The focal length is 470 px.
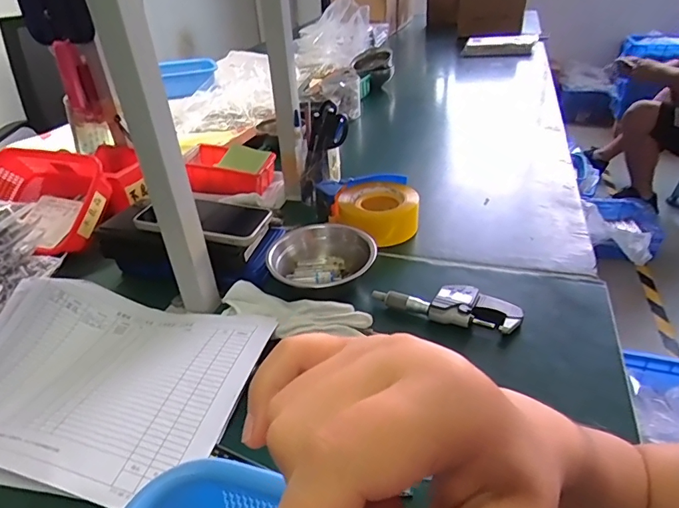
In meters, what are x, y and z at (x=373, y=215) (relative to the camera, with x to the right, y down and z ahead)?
(0.046, -0.052, 0.635)

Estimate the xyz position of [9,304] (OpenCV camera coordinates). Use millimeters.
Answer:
(-361, 55, 511)

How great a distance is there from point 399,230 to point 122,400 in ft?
1.273

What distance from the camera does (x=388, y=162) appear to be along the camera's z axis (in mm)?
1370

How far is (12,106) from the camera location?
1476mm

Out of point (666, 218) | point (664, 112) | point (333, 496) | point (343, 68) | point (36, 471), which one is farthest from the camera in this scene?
point (666, 218)

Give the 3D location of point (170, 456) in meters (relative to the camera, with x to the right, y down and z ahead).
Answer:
(-0.142, 0.170, 0.391)

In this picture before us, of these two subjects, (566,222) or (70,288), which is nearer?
(70,288)

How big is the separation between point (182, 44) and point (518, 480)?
251.7 centimetres

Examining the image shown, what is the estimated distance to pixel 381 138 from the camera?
4.273 feet

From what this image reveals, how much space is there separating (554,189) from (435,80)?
4.395 feet

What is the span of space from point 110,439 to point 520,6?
4.019 ft

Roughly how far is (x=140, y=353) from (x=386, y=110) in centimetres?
100.5

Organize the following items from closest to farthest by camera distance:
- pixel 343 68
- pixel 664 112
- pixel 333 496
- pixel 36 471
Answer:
pixel 333 496 < pixel 36 471 < pixel 343 68 < pixel 664 112

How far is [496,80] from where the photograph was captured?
1534 millimetres

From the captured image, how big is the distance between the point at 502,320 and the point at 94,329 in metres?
0.447

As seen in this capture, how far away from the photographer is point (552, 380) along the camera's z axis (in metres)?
0.432

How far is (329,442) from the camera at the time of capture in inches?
4.47

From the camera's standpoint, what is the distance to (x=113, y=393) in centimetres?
44.7

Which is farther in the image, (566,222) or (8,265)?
(566,222)

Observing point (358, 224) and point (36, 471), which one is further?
point (358, 224)

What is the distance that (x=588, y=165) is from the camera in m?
1.968

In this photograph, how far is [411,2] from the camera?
1887 mm
